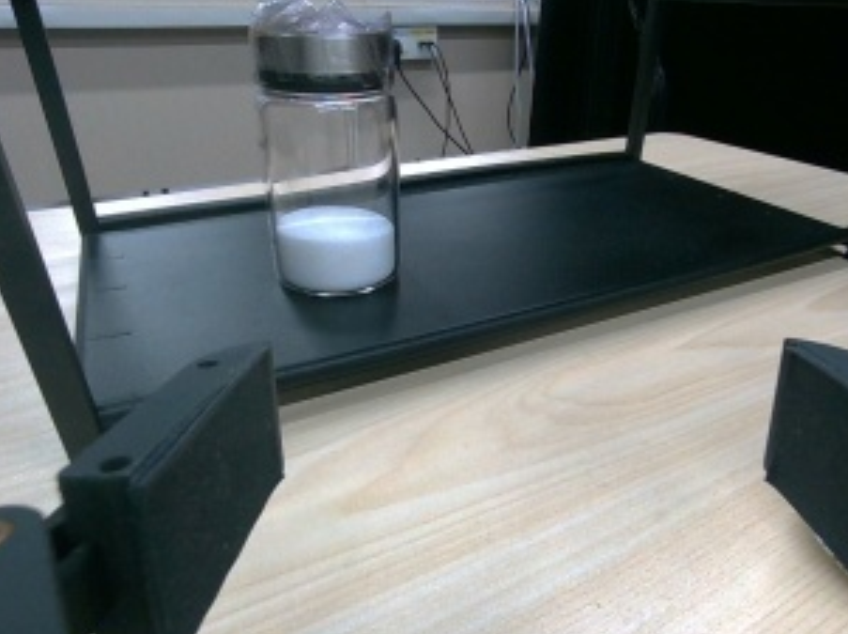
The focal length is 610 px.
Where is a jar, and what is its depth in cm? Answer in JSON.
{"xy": [325, 63], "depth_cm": 22.4}
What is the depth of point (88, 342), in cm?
22.9
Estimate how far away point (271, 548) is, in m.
0.163
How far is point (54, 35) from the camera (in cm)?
127.6
